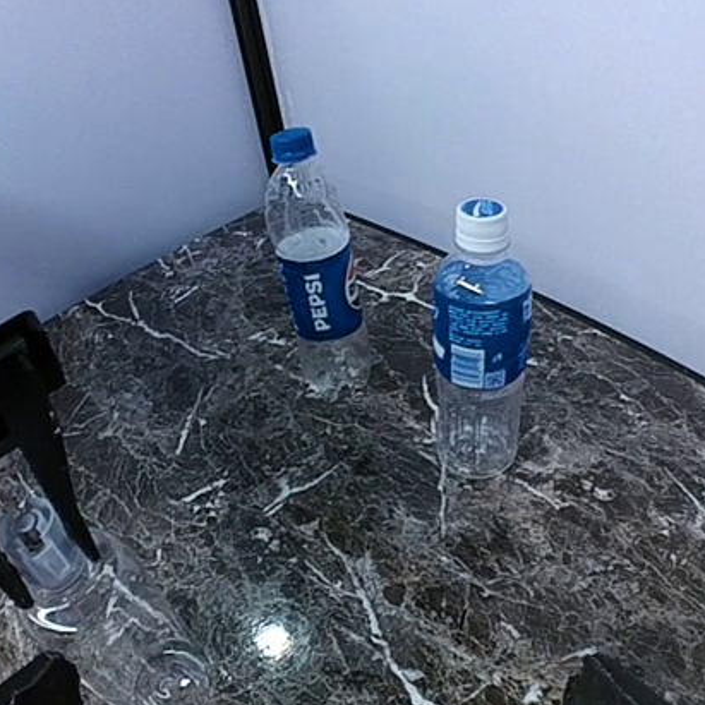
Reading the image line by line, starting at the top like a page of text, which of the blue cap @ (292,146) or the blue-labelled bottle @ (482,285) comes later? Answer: the blue-labelled bottle
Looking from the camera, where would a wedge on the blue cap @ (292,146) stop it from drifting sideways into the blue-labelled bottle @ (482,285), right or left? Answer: right
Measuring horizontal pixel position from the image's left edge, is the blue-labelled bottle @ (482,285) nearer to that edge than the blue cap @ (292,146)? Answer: no
